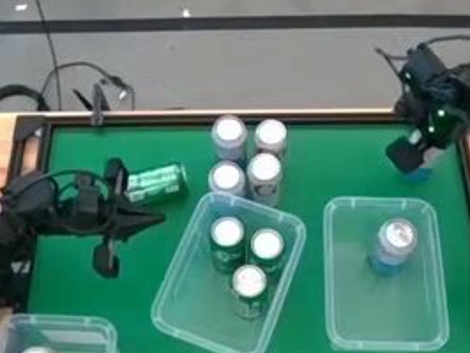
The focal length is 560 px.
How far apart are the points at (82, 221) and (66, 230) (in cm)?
4.9
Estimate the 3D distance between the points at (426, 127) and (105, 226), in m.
0.561
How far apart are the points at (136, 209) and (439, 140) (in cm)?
52.5
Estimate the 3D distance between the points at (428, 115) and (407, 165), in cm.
9.0
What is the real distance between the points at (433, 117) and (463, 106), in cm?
9.1
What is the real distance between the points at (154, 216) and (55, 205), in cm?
14.9
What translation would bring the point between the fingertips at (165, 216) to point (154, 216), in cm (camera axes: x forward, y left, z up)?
-0.7, 1.6, 0.0
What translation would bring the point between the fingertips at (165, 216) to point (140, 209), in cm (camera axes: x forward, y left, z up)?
-0.4, 3.8, 1.1
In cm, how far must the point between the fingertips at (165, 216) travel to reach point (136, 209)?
4.5
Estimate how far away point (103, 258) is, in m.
0.836
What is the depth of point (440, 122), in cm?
91.9
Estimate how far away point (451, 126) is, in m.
0.917
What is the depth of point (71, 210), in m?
0.873
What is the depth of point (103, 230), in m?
0.875
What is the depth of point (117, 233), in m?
0.858
